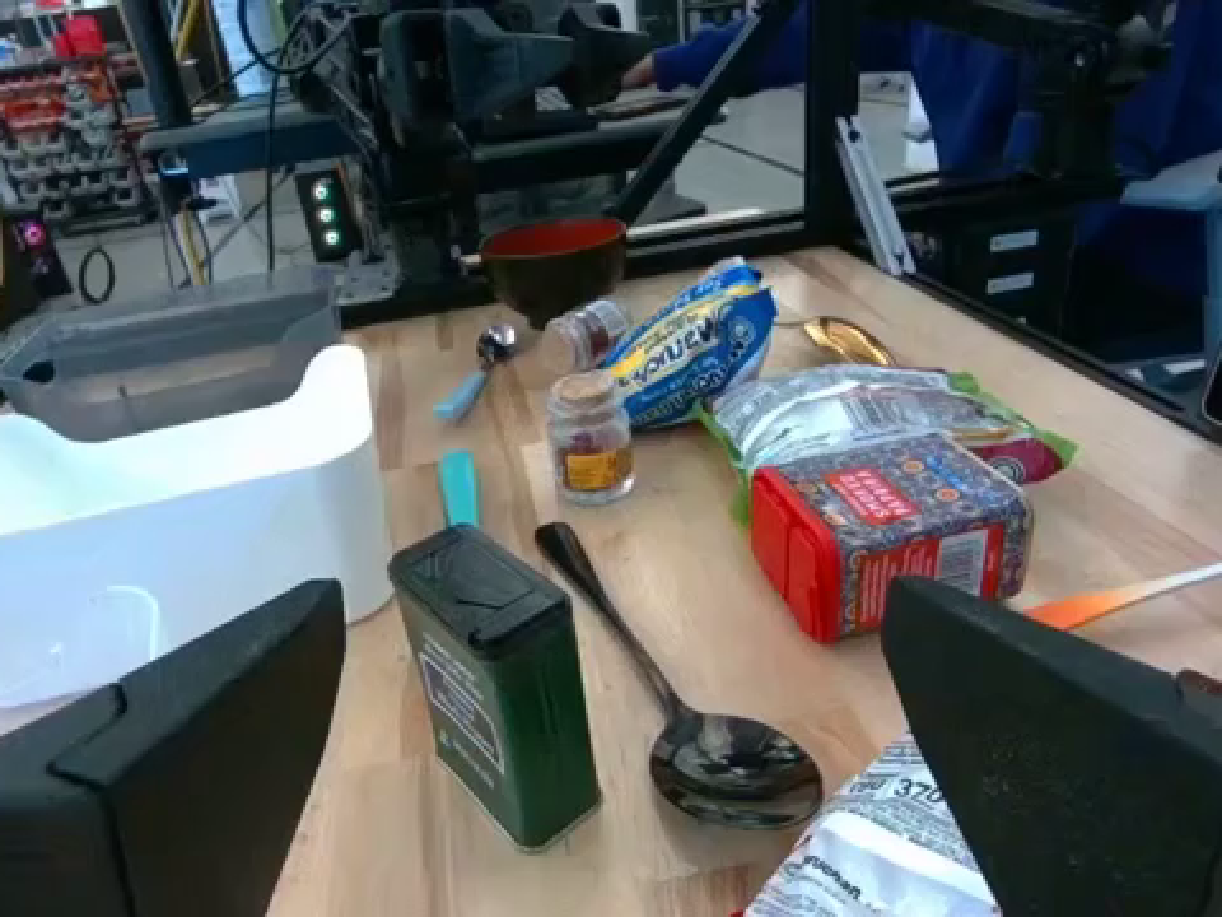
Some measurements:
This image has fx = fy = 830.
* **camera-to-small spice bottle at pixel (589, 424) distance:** 15.7 inches
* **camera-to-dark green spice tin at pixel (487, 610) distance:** 8.8 inches
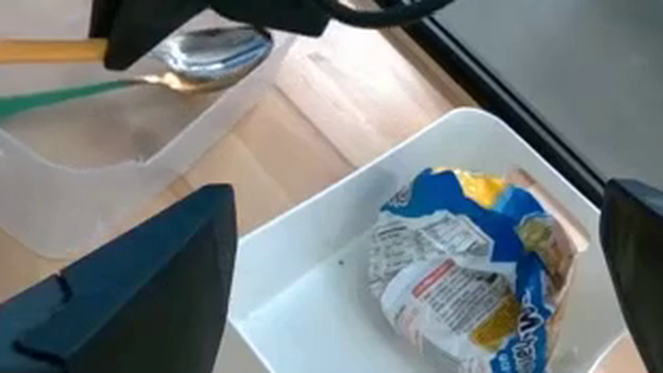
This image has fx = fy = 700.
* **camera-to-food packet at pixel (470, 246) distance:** 12.1 inches
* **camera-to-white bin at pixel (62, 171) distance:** 11.1 inches
